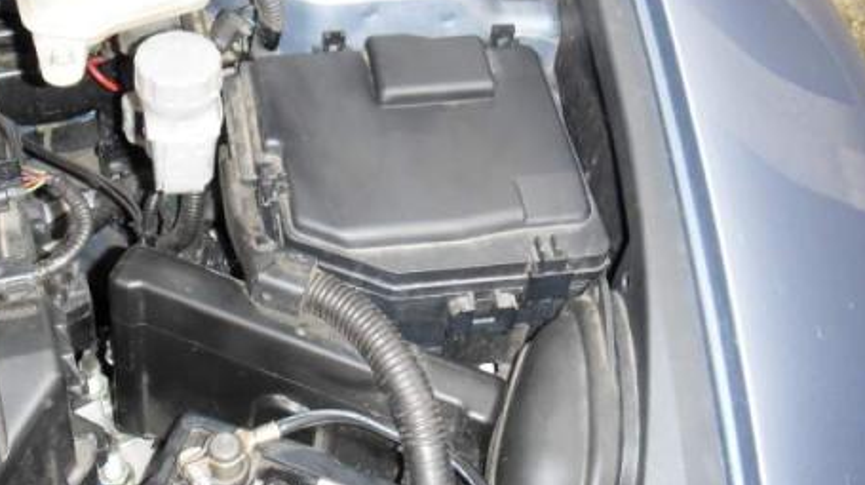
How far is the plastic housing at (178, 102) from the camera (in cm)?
80.0
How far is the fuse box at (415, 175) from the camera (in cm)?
84.5
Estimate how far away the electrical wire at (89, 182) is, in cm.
86.0
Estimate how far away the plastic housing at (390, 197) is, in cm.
84.5
